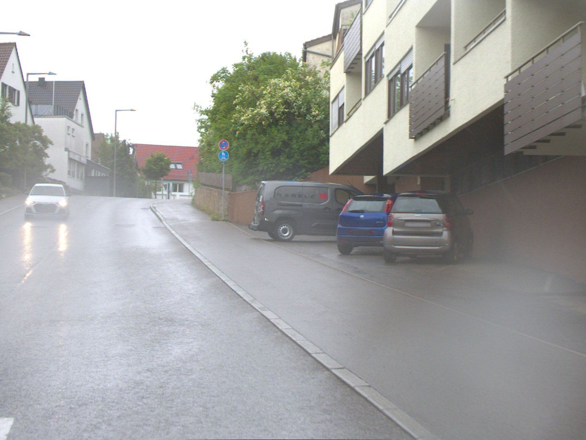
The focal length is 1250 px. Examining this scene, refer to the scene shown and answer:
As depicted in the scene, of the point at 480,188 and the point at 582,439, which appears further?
the point at 480,188

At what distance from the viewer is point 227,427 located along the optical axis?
8.51 metres

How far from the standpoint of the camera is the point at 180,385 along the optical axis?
10470mm

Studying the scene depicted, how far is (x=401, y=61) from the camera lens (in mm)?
32949

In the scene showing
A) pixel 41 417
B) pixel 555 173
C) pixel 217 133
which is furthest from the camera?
pixel 217 133

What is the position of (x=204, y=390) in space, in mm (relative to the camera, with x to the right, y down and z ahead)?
(-710, 1361, 10101)

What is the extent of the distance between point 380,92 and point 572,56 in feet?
57.3

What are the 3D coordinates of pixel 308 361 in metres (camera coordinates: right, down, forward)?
(0.15, 1.34, 11.97)

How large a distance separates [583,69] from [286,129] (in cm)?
3356

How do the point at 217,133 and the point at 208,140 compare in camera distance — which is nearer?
the point at 217,133

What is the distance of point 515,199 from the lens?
91.1ft

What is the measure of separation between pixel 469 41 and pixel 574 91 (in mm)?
7951

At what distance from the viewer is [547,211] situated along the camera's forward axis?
25.1 m

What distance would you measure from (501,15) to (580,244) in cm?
501

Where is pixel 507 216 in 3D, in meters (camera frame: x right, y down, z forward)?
(4.86, -0.07, 28.52)

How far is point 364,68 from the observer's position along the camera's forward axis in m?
41.4

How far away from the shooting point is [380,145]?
123 ft

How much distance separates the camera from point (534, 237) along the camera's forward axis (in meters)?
26.0

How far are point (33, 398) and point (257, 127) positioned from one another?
42.0m

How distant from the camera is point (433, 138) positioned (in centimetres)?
2817

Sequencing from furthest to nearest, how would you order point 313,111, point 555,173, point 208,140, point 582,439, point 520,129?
point 208,140
point 313,111
point 555,173
point 520,129
point 582,439

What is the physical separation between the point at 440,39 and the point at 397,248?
5.43m

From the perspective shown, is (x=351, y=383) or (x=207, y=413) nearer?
(x=207, y=413)
